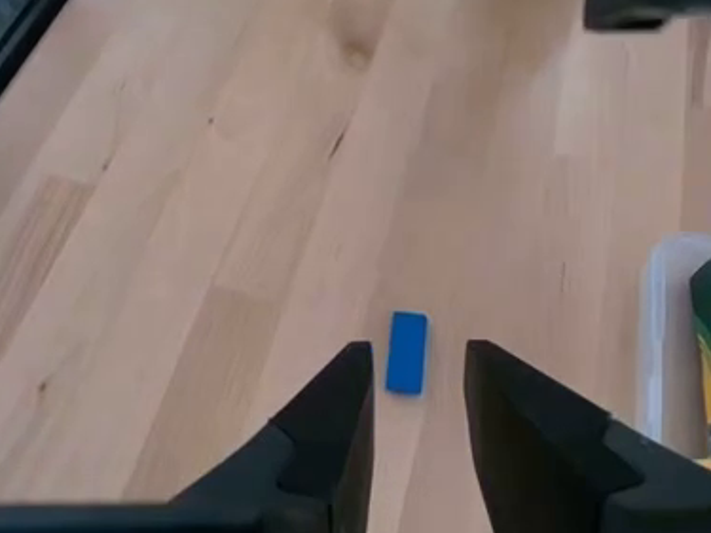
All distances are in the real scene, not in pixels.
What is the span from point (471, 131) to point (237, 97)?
16.9cm

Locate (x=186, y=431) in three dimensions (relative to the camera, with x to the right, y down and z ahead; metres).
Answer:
(-0.092, 0.090, 0.335)

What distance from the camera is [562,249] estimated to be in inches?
15.62

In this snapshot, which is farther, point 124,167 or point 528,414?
point 124,167

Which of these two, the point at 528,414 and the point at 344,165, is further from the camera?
the point at 344,165

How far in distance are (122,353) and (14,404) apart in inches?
2.41

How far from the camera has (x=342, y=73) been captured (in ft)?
1.493

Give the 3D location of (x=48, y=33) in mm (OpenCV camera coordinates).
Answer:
(-230, -175, 461)

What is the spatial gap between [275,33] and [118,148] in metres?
0.151

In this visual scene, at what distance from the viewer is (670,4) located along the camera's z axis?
0.153 metres

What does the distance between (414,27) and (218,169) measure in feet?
0.648

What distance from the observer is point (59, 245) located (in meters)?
0.381

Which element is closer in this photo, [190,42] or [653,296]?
[653,296]

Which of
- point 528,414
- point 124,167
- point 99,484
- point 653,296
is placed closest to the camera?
point 528,414

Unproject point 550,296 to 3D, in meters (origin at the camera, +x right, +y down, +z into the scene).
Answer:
(0.123, 0.019, 0.381)

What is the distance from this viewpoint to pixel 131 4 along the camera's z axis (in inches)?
18.77

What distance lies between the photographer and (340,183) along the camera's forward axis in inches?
16.18

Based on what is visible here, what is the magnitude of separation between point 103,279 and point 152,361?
0.206 ft

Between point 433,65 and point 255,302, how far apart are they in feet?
0.758

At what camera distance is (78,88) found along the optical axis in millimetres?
437

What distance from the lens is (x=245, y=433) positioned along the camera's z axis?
1.102ft

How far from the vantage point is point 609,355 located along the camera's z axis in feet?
1.197

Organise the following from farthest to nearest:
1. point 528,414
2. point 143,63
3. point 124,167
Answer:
point 143,63 > point 124,167 > point 528,414
